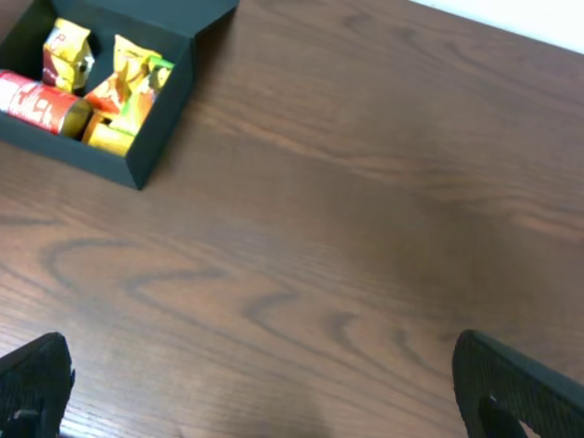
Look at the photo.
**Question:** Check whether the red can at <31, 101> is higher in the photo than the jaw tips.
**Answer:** Yes.

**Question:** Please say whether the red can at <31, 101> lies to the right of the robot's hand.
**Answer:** No

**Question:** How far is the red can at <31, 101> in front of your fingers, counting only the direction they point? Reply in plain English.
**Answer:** The fingertips would draw even with the red can at <31, 101> after a forward move of 0.367 m.

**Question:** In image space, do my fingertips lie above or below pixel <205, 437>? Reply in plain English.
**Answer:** The fingertips appear above pixel <205, 437> in the photo.

